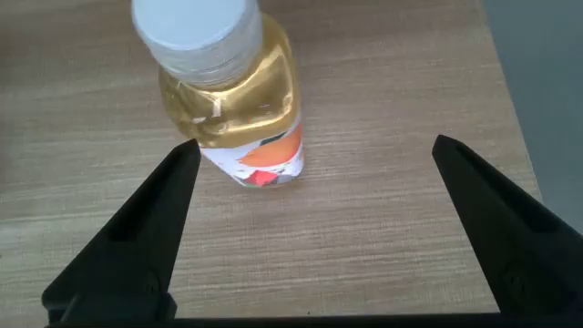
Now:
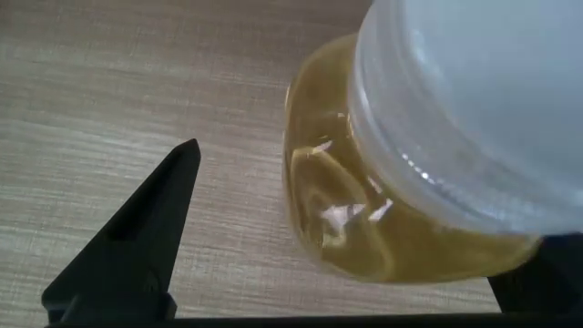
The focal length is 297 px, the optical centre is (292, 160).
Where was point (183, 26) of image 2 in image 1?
[134, 46]
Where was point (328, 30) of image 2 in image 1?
hidden
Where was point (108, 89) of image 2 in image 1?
[89, 106]
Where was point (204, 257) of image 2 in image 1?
hidden
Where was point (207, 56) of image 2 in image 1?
[155, 63]
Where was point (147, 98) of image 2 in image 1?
[117, 106]
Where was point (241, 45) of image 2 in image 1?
hidden
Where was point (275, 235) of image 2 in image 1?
[227, 179]
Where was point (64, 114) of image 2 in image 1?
[61, 131]
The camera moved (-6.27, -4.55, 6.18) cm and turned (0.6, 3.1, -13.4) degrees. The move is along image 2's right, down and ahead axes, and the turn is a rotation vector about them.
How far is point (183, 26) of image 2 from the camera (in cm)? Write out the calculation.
Same point in image 1: (134, 46)
Lens distortion: small
With the camera's turn undone = (134, 46) rotated by (-0.6, -3.1, 13.4) degrees = (145, 10)
Shift in x = 145 − 183 = -38 px
Pixels from centre = 145 − 292 = -147 px
Depth = (focal length × move right − pixels from centre × move ahead) / shift = (297 × (-6.27) − (-147) × 6.18) / (-38) = (-1862.19 − (-908.46)) / (-38) = -953.73 / (-38) = 25.1 cm
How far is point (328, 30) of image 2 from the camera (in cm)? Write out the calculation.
Same point in image 1: hidden, so can't triangulate
Depth by eye ≈ 25.0 cm
